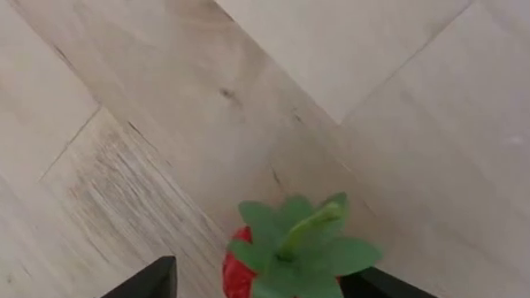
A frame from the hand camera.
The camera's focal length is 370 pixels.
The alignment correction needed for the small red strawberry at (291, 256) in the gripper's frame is 0.8 cm to the right and 1.2 cm up.
